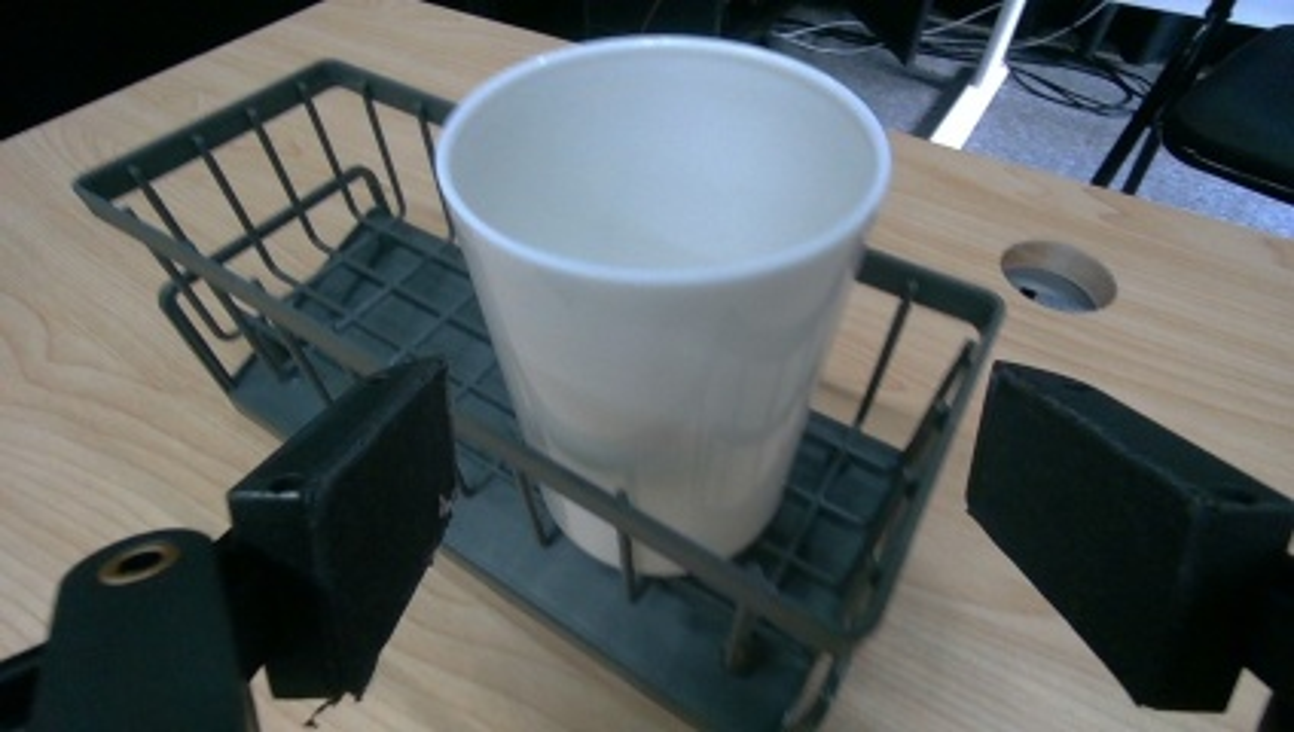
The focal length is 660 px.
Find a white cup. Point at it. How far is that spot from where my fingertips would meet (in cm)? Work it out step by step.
Where the fingertips would meet: pixel (697, 416), depth ≈ 11.2 cm
White cup: pixel (663, 163), depth ≈ 14.2 cm
Forward = object depth − fingertip depth = 14.2 − 11.2 = 3.0 cm
Right of the fingertips ≈ -0.5 cm
Down from the fingertips ≈ -5.2 cm
Straight-line distance = √(forward² + right² + down²) = √(3.0² + (-0.5)² + (-5.2)²) = 6.0 cm
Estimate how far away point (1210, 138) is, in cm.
69.8
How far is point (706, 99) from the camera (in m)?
0.13
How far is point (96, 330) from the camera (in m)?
0.28
